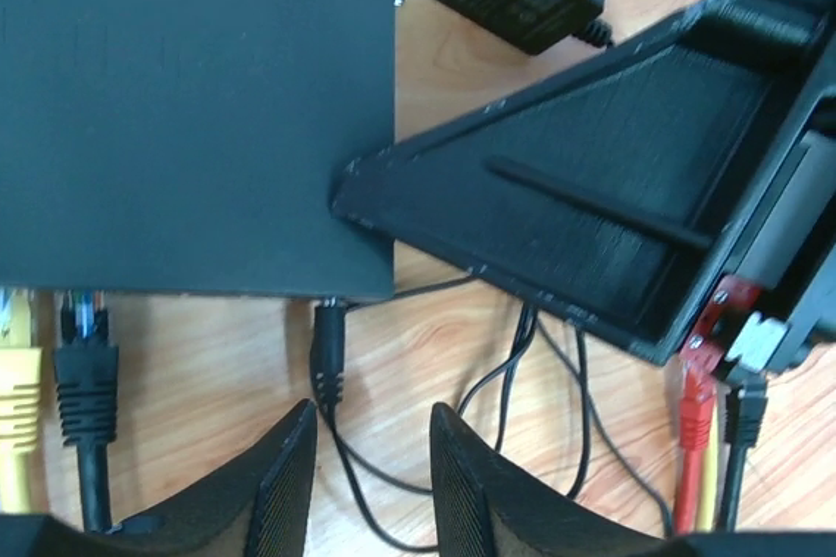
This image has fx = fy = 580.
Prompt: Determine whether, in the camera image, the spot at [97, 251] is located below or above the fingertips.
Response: Above.

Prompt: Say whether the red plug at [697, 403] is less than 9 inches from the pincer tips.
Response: Yes.

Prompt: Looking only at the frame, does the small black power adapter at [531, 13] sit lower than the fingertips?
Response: No.

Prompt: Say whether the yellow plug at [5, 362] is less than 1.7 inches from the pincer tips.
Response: No.

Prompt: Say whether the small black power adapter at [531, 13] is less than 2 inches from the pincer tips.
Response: No.

